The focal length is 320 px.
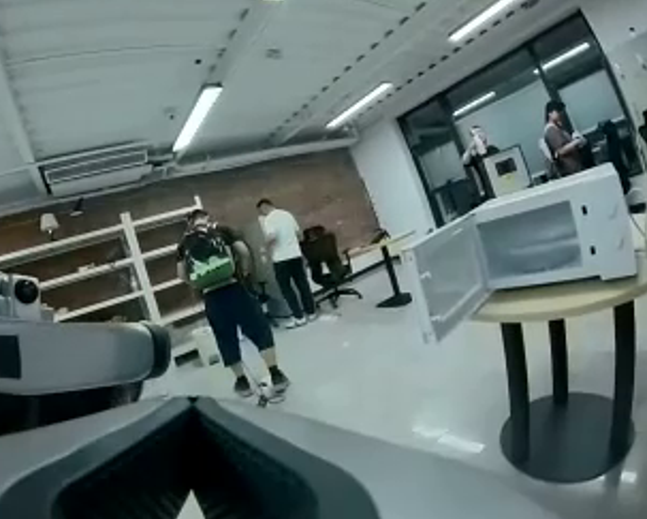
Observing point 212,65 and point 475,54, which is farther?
point 475,54

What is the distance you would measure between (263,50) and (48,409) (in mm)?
3643

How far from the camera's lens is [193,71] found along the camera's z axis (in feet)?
9.148

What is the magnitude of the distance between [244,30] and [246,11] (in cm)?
17.2

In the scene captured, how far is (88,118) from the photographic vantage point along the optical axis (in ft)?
8.525

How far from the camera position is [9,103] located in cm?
154.8

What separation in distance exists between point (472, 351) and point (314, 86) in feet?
12.603

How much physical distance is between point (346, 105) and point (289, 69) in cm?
151.2

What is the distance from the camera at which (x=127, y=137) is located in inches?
133.02

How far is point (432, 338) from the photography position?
2.816 ft

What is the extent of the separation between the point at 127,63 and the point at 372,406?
10.945 ft

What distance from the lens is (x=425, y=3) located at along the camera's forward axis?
3.206 metres

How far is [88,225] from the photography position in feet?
11.413

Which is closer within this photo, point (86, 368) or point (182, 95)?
point (86, 368)

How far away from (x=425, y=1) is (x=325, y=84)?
1783mm

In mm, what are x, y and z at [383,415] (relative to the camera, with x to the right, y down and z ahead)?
(405, 944, 1980)

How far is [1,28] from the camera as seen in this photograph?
42.52 inches

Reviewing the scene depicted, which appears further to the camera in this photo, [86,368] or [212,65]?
[212,65]

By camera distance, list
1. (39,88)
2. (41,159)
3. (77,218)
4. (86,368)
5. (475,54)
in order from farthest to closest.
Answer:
(475,54) > (77,218) > (41,159) > (39,88) > (86,368)

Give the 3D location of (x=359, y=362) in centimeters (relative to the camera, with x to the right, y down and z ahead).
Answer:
(33.4, 87.1, 282.9)

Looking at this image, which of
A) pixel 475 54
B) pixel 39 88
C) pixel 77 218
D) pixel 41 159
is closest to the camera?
pixel 39 88

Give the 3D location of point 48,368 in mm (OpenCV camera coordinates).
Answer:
(-127, 56, 112)

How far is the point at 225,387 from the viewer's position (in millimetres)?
2850
